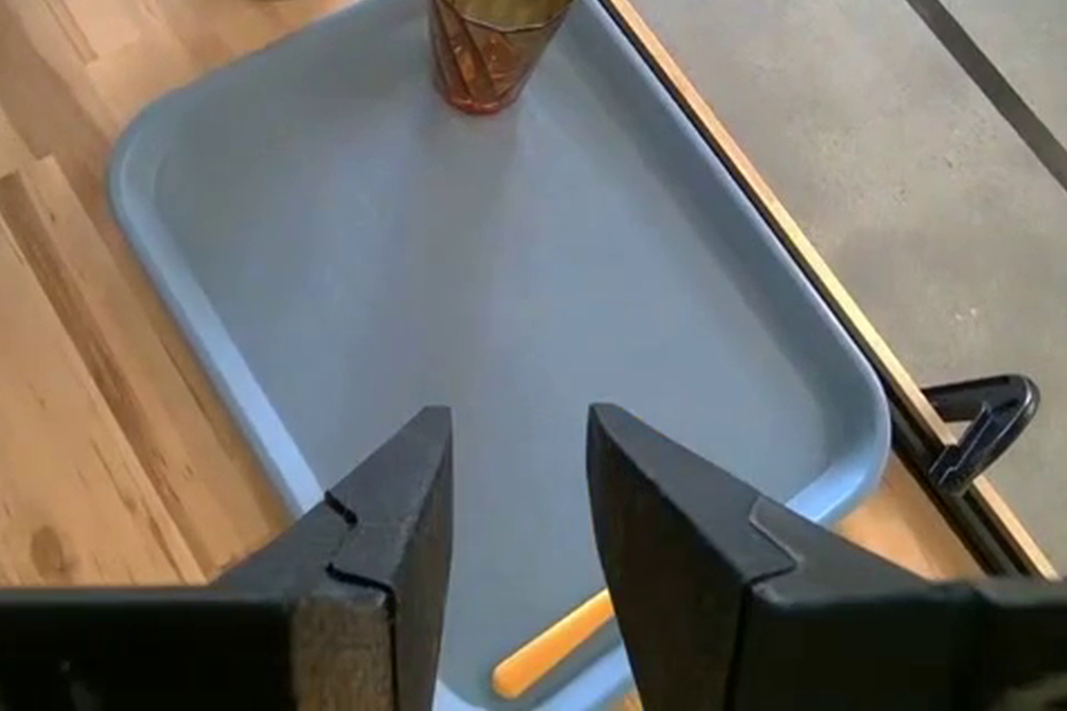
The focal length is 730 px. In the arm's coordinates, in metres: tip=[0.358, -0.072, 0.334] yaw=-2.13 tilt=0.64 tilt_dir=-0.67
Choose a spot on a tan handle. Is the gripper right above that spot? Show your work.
Tan handle: at (558, 642)
Spot straight below the gripper: (431, 498)
Gap right in the picture ≈ 0.074 m
Gap up in the picture ≈ -0.081 m
Picture right, in the arm's axes = (cos(yaw), sin(yaw)) = (cos(-2.13), sin(-2.13)) = (-0.531, -0.848)
Picture up, in the arm's axes = (-sin(yaw), cos(yaw)) = (0.848, -0.531)
Move = gap right · picture right + gap up · picture up = 0.074 · (-0.531, -0.848) + (-0.081) · (0.848, -0.531) = (-0.108, -0.020) m
Target = tip + move = (0.358, -0.072) + (-0.108, -0.020) = (0.250, -0.092) m
Distance to move = √((-0.108)² + (-0.020)²) = 0.110 m
Lined up (within 0.02 m)? 0.110 ≥ 0.02, so no
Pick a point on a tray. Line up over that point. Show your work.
Tray: at (517, 264)
Spot straight below the gripper: (431, 498)
Gap right in the picture ≈ 0.055 m
Gap up in the picture ≈ 0.150 m
Picture right, in the arm's axes = (cos(yaw), sin(yaw)) = (cos(-2.13), sin(-2.13)) = (-0.531, -0.848)
Picture up, in the arm's axes = (-sin(yaw), cos(yaw)) = (0.848, -0.531)
Move = gap right · picture right + gap up · picture up = 0.055 · (-0.531, -0.848) + 0.150 · (0.848, -0.531) = (0.098, -0.126) m
Target = tip + move = (0.358, -0.072) + (0.098, -0.126) = (0.456, -0.198) m
Distance to move = √(0.098² + (-0.126)²) = 0.160 m
Lined up to begin with (within 0.02 m)? 0.160 ≥ 0.02, so no
